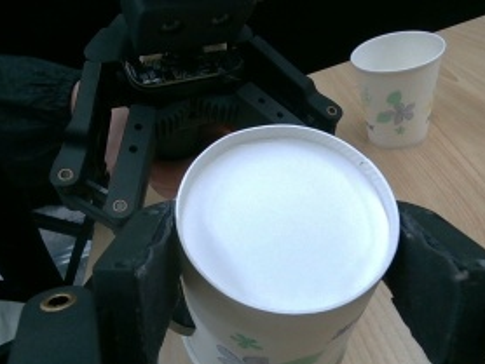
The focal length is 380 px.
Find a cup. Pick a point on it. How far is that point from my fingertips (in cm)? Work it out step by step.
Where the fingertips would meet: at (280, 230), depth ≈ 11.2 cm
Cup: at (288, 222), depth ≈ 8.5 cm
Forward = object depth − fingertip depth = 8.5 − 11.2 = -2.7 cm
Right of the fingertips ≈ 0.0 cm
Down from the fingertips ≈ -0.4 cm
Distance = √(forward² + right² + down²) = √((-2.7)² + 0.0² + (-0.4)²) = 2.7 cm
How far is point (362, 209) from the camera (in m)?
0.09
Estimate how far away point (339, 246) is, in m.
0.08
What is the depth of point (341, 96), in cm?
43.5
